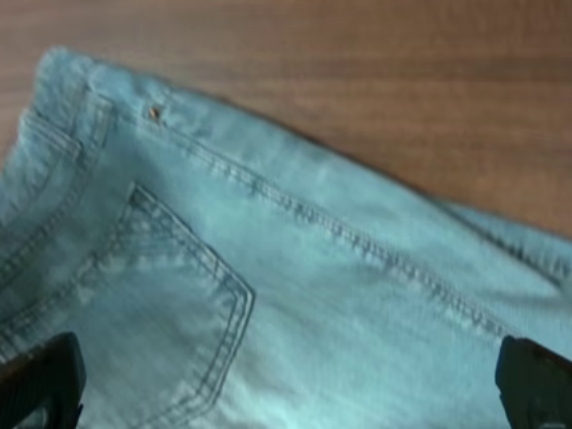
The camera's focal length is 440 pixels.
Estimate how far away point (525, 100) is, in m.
0.229
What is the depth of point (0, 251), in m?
0.308
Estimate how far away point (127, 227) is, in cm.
29.1
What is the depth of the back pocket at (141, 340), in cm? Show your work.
Real span: about 13.0 cm
Opposite edges: (74, 274), (209, 407)
Span in pixels = sqrt((209 - 74)^2 + (407 - 274)^2) = 190 px
Depth = focal length * real span / span in pixels = 440 * 13.0 / 190 = 30.1 cm
